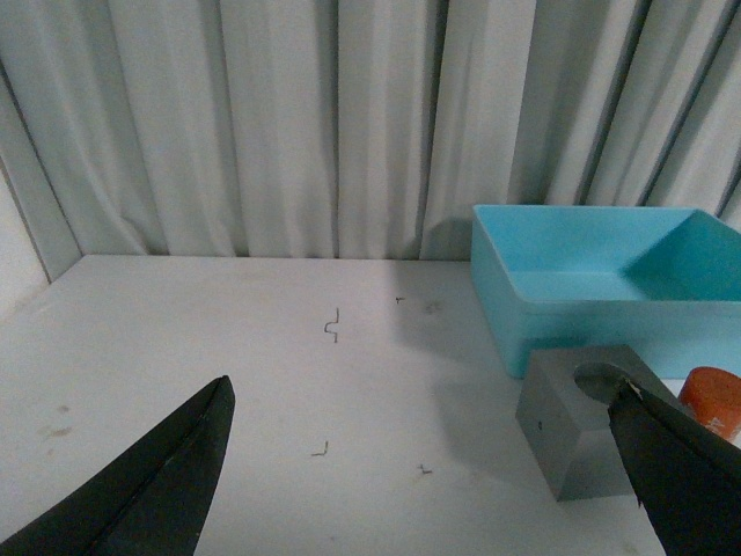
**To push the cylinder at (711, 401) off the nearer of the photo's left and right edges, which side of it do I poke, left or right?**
left

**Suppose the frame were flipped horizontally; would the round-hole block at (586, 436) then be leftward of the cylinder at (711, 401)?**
no

